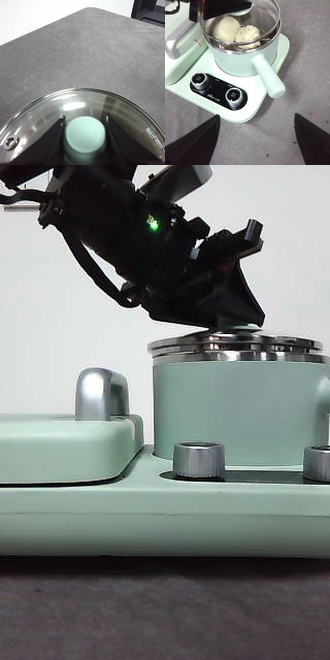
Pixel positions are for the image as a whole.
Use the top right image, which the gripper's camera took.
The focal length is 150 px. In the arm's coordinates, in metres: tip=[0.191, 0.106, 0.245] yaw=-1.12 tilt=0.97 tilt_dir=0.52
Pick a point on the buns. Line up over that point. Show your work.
Buns: pixel (235, 31)
Where the gripper would land: (266, 160)
Error right in the image ≈ -0.054 m
Error up in the image ≈ 0.231 m
Image right, in the arm's axes = (cos(yaw), sin(yaw)) = (cos(-1.12), sin(-1.12)) = (0.436, -0.900)
Image up, in the arm's axes = (-sin(yaw), cos(yaw)) = (0.900, 0.436)
Move = error right · image right + error up · image up = -0.054 · (0.436, -0.900) + 0.231 · (0.900, 0.436) = (0.184, 0.149) m
New position = tip + move = (0.191, 0.106) + (0.184, 0.149) = (0.375, 0.255) m
Length of the move = √(0.184² + 0.149²) = 0.237 m
Lined up before the move (within 0.02 m)? 0.237 ≥ 0.02, so no
